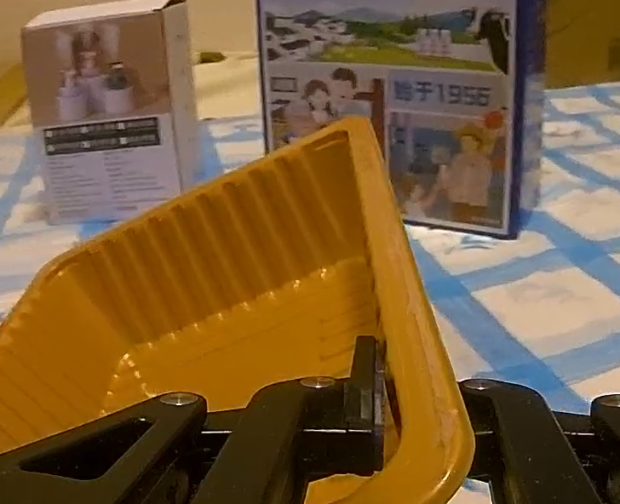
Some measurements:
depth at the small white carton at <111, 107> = 51.8 centimetres
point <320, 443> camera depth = 9.2 centimetres
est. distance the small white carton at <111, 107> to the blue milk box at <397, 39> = 24.6 centimetres
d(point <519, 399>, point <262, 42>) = 47.3 centimetres
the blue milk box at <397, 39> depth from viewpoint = 45.5 centimetres
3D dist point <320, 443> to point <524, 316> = 30.5 centimetres
